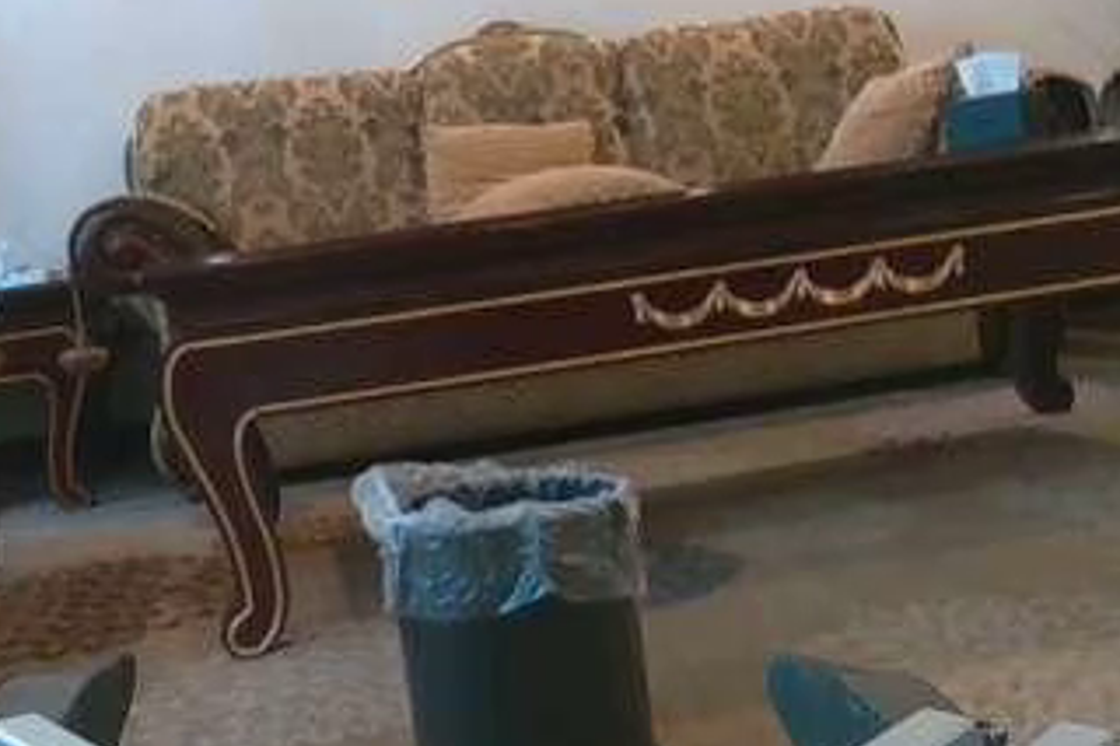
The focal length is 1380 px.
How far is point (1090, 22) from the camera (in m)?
4.032
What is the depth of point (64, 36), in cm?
378.6
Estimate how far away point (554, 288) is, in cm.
178.0
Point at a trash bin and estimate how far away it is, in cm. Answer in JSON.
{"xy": [516, 565], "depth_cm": 112.6}
